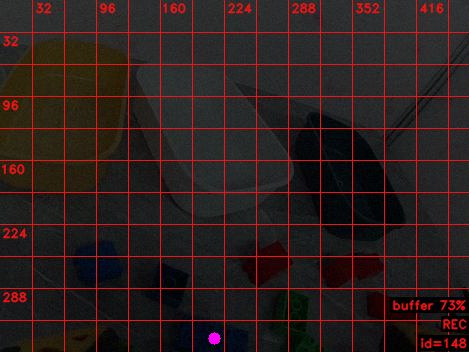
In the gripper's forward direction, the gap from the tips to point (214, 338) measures 105mm.
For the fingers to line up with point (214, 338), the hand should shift 36mm left.
